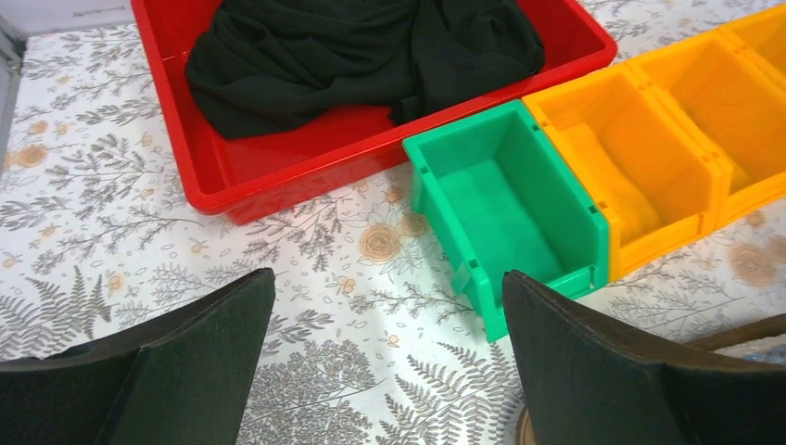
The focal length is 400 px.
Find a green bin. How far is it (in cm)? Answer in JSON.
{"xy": [514, 199], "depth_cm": 40.9}
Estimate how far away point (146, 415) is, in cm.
7.3
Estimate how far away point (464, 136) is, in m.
0.365
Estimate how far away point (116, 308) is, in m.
0.362
